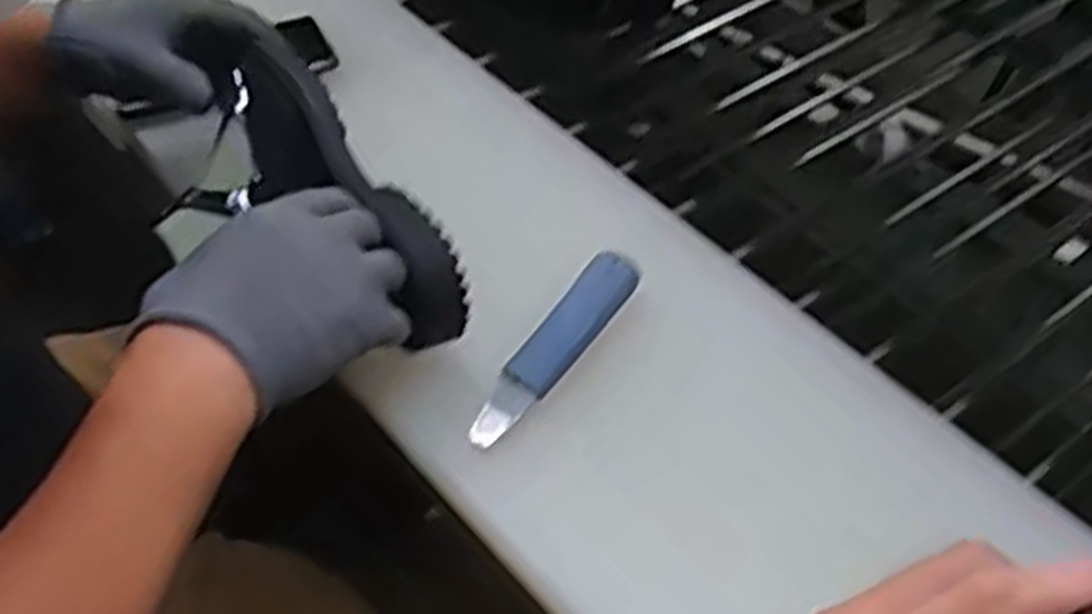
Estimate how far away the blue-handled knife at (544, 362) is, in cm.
61.9
